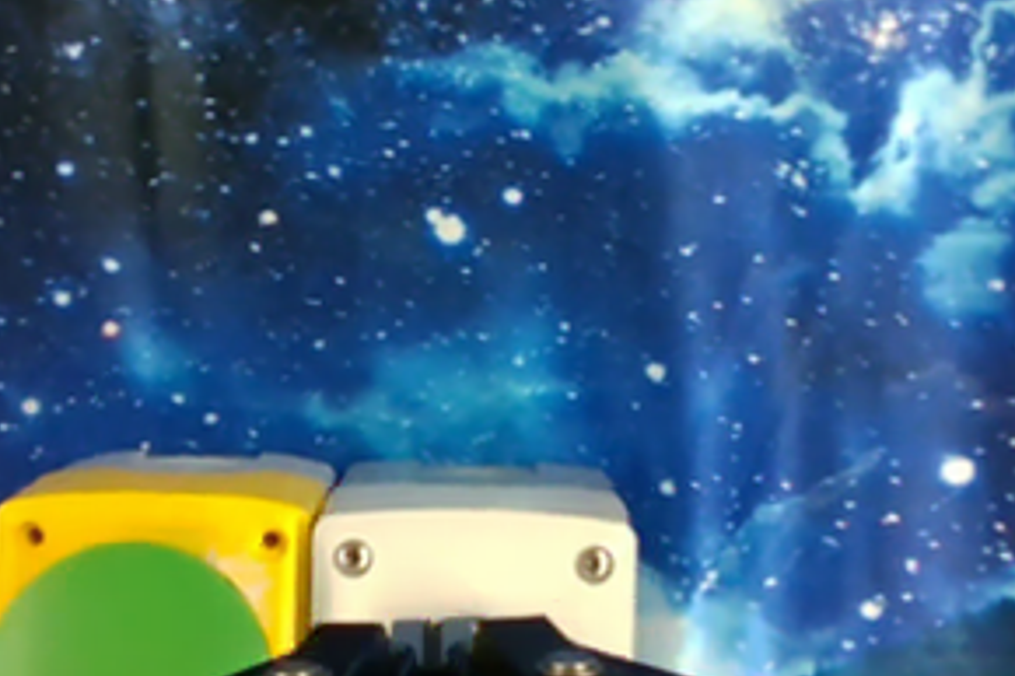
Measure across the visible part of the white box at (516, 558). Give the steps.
True size ≈ 7.0 cm
Opposite edges: (312, 554), (638, 561)
Size in the image = sqrt((638 - 312)^2 + (561 - 554)^2) = 326 px
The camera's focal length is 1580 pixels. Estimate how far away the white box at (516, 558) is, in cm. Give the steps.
Distance = focal length * true size / size in the image = 1580 * 7.0 / 326 = 33.9 cm
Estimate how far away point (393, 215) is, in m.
0.41
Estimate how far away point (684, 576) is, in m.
0.41
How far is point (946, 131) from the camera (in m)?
0.40
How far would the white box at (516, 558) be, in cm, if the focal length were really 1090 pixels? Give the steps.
Distance = focal length * true size / size in the image = 1090 * 7.0 / 326 = 23.4 cm
